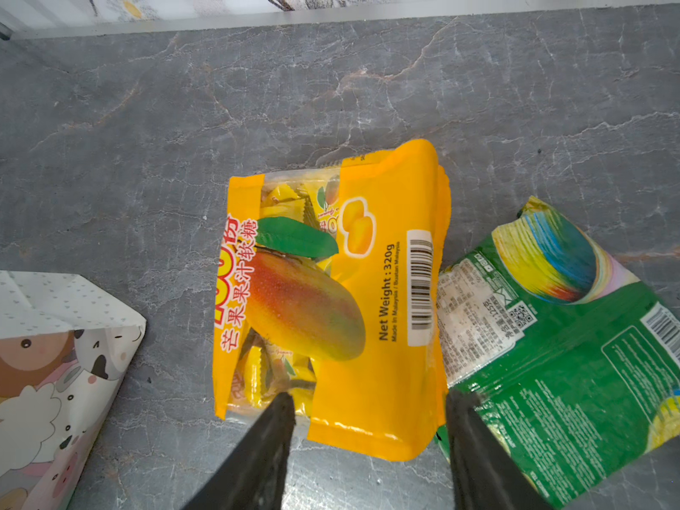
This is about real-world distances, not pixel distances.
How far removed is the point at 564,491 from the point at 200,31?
1.575ft

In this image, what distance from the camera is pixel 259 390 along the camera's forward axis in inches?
6.14

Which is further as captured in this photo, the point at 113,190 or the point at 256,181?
the point at 113,190

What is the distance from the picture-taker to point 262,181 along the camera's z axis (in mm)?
186

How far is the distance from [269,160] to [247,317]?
0.153 metres

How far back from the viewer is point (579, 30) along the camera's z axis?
0.192 metres

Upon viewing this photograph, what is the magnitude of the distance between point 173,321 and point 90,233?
151 millimetres

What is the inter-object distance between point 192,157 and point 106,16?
300 mm

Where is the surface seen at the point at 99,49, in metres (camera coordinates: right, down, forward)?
(-0.305, -0.245, 0.391)

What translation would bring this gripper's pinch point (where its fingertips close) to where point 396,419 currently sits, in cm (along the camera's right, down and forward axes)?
(1.6, 1.5, 2.3)

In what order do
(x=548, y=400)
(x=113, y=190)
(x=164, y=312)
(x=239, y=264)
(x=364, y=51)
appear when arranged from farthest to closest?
(x=113, y=190)
(x=164, y=312)
(x=364, y=51)
(x=239, y=264)
(x=548, y=400)

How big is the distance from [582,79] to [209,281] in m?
0.329

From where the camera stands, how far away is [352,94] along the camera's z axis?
0.820ft

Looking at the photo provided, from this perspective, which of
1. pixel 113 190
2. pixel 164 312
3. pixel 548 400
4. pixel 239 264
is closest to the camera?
pixel 548 400

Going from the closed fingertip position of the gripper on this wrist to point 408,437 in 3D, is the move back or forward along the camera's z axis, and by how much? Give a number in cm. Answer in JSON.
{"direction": "forward", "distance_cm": 1.9}

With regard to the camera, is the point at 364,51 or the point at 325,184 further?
the point at 364,51

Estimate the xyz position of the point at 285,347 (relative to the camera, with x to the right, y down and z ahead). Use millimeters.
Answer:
(-27, 45, 155)

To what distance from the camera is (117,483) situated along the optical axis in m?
0.264

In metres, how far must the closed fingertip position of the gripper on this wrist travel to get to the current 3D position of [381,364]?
0.033

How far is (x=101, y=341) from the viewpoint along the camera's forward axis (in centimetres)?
24.7

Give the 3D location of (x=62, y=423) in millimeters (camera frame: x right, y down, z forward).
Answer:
(-193, 110, 226)

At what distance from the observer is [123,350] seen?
0.260 meters

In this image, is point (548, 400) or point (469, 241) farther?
point (469, 241)

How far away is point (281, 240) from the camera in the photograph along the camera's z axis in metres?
0.173

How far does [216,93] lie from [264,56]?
0.061 m

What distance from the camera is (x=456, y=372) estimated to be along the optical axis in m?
0.160

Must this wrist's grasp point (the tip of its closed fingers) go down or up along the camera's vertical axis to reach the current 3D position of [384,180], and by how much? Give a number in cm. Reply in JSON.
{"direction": "up", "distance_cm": 8.5}
